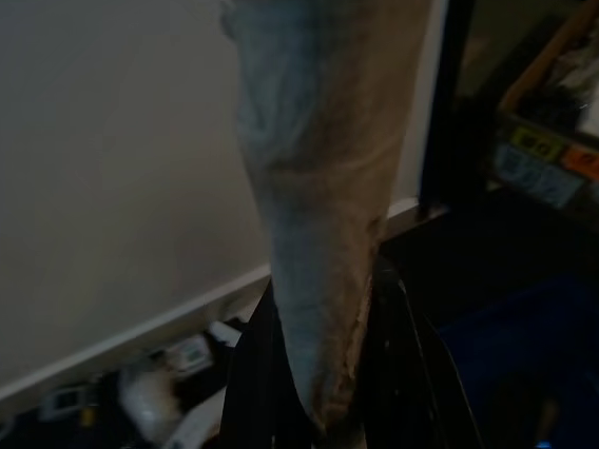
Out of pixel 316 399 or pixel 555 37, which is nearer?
pixel 316 399

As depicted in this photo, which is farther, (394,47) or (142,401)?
(142,401)

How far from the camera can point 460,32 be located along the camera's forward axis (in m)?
0.421

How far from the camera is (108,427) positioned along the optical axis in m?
0.624

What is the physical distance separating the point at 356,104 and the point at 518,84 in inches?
28.52

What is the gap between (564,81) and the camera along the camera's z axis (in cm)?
71.0

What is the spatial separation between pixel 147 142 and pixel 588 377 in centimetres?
65.5

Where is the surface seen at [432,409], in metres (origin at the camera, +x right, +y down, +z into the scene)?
(0.020, 0.028, 0.062)

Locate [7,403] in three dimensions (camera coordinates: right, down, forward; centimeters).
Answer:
(-44.5, 27.3, 63.5)

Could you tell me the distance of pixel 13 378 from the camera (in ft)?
1.997

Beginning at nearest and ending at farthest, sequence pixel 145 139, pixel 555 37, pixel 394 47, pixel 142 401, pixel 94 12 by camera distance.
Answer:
pixel 394 47
pixel 94 12
pixel 145 139
pixel 142 401
pixel 555 37

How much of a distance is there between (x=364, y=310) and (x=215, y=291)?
0.600m

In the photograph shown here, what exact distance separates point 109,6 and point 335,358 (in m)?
0.305

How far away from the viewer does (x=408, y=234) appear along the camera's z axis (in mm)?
739

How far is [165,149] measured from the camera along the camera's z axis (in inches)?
15.41

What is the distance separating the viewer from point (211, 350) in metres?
0.661

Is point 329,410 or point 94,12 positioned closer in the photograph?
point 329,410

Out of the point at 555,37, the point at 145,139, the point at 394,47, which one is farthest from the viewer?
the point at 555,37

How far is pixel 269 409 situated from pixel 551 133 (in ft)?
2.228

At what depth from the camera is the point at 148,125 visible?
0.364 metres

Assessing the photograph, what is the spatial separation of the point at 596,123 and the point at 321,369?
2.359ft

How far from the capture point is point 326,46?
47mm

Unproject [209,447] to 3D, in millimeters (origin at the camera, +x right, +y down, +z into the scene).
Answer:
(-128, 316, 590)
